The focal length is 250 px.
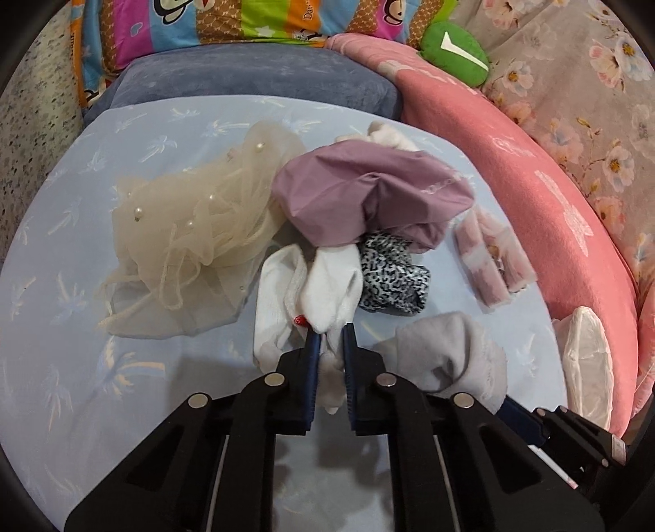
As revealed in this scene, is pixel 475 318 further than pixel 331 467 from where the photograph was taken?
Yes

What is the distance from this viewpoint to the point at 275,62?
44.8cm

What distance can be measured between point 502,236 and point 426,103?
1.507ft

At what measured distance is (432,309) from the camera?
189 millimetres

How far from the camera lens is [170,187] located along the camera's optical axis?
10.5cm

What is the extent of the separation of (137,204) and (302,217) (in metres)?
0.085

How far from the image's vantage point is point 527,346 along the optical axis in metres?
0.199

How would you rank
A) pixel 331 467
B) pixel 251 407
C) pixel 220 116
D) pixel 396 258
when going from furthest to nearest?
pixel 220 116 > pixel 396 258 > pixel 331 467 > pixel 251 407

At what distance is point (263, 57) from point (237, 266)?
636mm

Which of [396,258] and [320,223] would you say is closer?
[320,223]

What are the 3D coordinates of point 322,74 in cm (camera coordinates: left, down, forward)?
(2.4, -45.1, 46.0)

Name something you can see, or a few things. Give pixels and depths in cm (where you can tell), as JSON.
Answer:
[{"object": "white tick", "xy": [456, 50]}, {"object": "black-and-white leopard-print scrunchie", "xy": [389, 274], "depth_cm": 16.5}, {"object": "pink blanket", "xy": [544, 213], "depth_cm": 33.8}, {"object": "grey-blue cushion", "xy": [254, 77], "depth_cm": 37.2}, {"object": "crumpled mauve fabric garment", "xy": [368, 192], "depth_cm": 11.9}]

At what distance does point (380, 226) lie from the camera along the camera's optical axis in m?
0.165

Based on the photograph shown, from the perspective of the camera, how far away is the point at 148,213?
9.1 cm

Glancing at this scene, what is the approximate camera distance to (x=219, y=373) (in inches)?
5.00

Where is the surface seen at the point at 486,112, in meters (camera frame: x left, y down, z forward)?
(-0.453, -0.459, 0.539)

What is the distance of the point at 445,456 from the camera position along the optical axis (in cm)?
5.5
